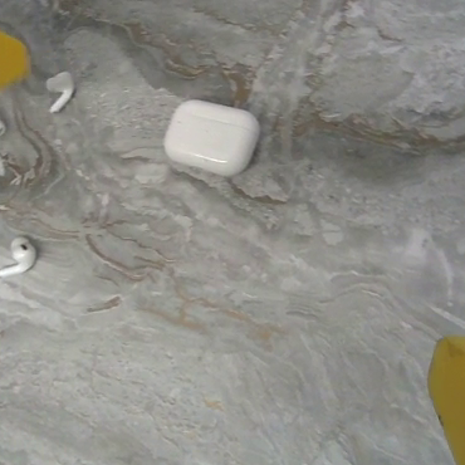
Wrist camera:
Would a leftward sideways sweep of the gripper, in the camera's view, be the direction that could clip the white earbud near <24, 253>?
yes

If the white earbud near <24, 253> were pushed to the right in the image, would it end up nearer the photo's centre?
yes

